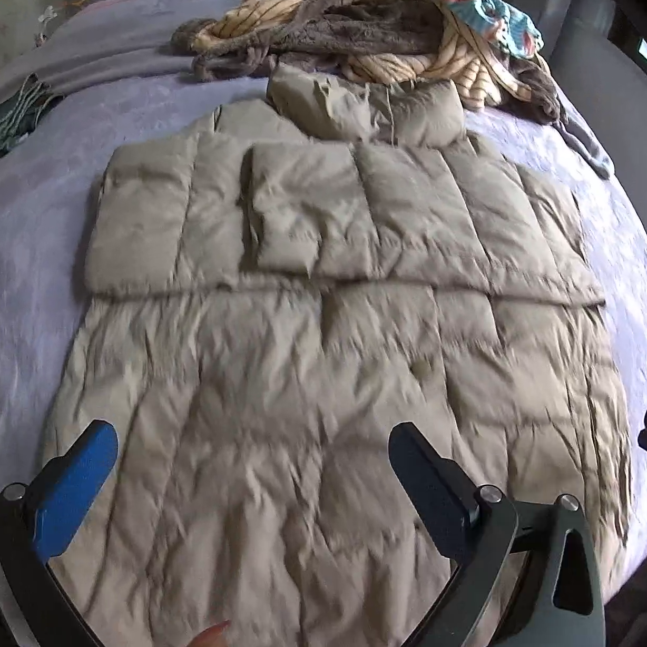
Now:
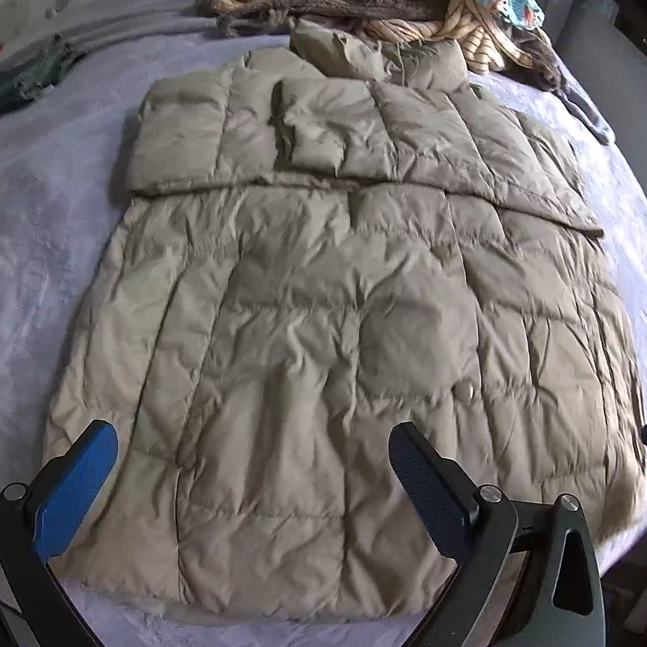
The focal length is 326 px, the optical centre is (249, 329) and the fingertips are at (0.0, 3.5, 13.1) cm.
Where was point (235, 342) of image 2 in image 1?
[196, 477]
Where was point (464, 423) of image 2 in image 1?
[423, 554]
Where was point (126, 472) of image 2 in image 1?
[104, 578]
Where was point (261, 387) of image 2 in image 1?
[221, 522]
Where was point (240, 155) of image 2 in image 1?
[202, 255]
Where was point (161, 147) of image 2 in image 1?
[119, 238]
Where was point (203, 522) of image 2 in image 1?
[172, 628]
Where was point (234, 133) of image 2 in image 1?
[197, 223]
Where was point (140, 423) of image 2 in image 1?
[112, 541]
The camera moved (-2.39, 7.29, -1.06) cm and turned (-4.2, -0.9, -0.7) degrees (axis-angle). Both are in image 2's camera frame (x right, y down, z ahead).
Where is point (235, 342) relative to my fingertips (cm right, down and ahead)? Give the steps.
In image 1: (196, 477)
Lens distortion: too large to triangulate
Depth ≈ 21.6 cm
Right of the camera = (x − centre x) × depth / focal length = (235 − 249) × 21.6 / 326 = -0.9 cm
Down from the camera = (y − centre y) × depth / focal length = (342 − 329) × 21.6 / 326 = 0.9 cm
From the fingertips = (right, down, depth) − fingertips = (-0.9, 0.9, 21.6) − (0.0, 3.5, 13.1) = (-0.9, -2.6, 8.5) cm
Between the fingers? no
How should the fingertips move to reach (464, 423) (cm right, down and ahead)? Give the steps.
In image 1: (423, 554)
Lens distortion: too large to triangulate
Depth ≈ 16.3 cm
Right of the camera ≈ 13.2 cm
Down from the camera ≈ 5.8 cm
From the fingertips = (right, down, depth) − fingertips = (13.2, 5.8, 16.3) − (0.0, 3.5, 13.1) = (13.2, 2.3, 3.2) cm
Between the fingers? no
